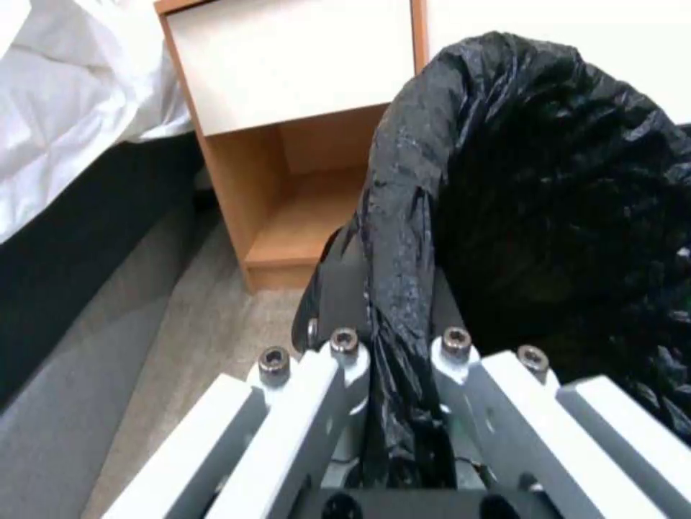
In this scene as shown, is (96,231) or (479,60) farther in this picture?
(96,231)

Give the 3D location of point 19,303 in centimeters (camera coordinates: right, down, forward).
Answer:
(-39.4, 3.9, 42.0)

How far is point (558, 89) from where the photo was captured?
0.515ft

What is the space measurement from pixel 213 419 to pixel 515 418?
63mm

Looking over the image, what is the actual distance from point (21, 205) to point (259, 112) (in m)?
0.316

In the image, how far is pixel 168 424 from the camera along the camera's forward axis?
1.926ft

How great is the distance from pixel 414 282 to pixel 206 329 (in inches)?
27.71

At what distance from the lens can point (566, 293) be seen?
0.213 m

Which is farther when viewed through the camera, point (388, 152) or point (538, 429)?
point (388, 152)

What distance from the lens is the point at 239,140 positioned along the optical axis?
72.1 cm

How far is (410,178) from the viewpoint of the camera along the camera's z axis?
0.117m

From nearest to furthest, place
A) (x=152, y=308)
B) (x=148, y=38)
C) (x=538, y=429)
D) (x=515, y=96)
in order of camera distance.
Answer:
(x=538, y=429) → (x=515, y=96) → (x=148, y=38) → (x=152, y=308)

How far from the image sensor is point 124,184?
1.863 feet

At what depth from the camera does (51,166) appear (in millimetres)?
397

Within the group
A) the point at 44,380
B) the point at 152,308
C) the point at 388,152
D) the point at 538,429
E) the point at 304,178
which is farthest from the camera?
the point at 304,178

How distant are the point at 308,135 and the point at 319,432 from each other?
890mm

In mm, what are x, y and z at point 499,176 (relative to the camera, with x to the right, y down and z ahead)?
(74, -31, 172)

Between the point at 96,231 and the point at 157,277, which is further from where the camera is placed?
the point at 157,277

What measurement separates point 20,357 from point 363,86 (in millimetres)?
518

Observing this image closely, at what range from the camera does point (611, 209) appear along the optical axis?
189mm

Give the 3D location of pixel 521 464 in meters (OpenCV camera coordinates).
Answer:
(0.036, 0.031, 0.071)

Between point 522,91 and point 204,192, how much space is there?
1.058 meters

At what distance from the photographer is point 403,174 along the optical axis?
0.387ft
